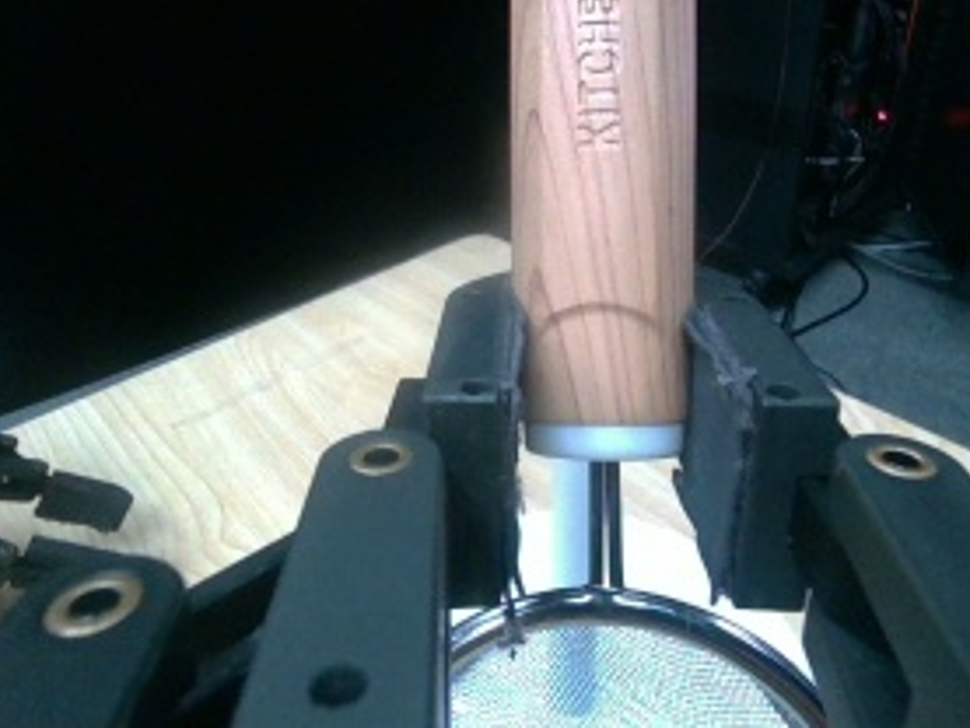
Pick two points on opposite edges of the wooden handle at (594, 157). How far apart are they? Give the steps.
Real span ≈ 2.3 cm
Edge pixels: (513, 157), (691, 157)
Span in the image = 691 - 513 = 178 px
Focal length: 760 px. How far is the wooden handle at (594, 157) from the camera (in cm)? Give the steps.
Distance = focal length * real span / span in the image = 760 * 2.3 / 178 = 9.8 cm
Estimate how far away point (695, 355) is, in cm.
9.4
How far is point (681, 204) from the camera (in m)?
0.099
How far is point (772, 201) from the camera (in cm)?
166.6
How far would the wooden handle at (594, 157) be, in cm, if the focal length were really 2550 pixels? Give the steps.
Distance = focal length * real span / span in the image = 2550 * 2.3 / 178 = 32.9 cm
